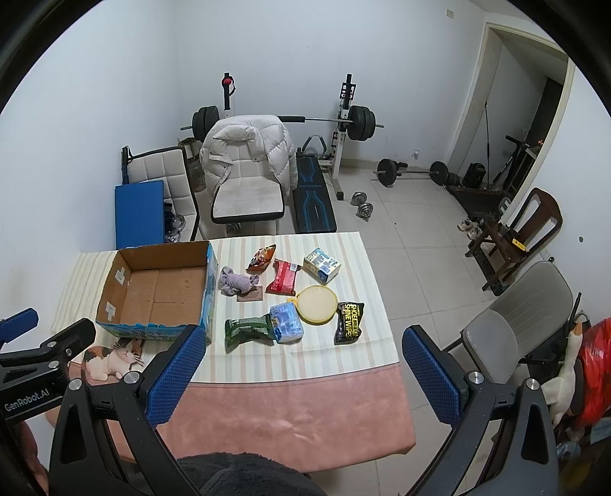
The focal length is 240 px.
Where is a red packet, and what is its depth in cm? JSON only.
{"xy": [283, 277], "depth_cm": 62.5}
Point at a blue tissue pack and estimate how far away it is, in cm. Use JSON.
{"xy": [286, 322], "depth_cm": 54.9}
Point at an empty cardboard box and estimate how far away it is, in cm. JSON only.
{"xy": [160, 290], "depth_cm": 59.1}
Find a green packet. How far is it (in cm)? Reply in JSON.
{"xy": [246, 328], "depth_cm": 51.9}
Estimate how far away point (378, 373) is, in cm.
50.5
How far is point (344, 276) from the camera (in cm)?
67.3
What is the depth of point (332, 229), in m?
1.623
